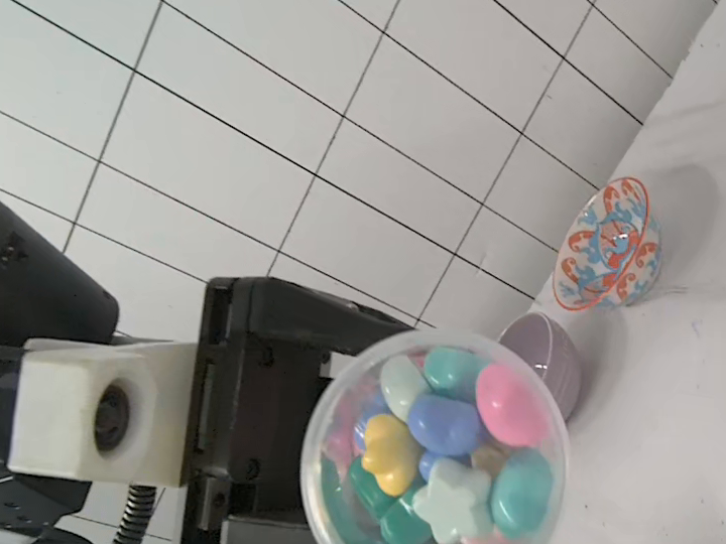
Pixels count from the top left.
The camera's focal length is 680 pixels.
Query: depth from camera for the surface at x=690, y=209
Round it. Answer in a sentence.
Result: The distance between the lens and the surface at x=690, y=209 is 57 cm.
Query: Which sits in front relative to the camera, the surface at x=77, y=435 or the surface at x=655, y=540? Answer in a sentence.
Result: Of the surface at x=77, y=435 and the surface at x=655, y=540, nearest the camera position is the surface at x=77, y=435.
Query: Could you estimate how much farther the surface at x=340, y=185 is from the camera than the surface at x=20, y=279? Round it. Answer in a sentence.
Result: The depth of the surface at x=340, y=185 minus the depth of the surface at x=20, y=279 comes out to 45 cm.
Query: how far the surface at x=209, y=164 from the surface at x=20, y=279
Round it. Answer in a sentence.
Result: Between the surface at x=209, y=164 and the surface at x=20, y=279, the distance is 44 cm.
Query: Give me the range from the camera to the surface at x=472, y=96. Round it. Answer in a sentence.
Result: From the look of it, the surface at x=472, y=96 is 72 cm from the camera.
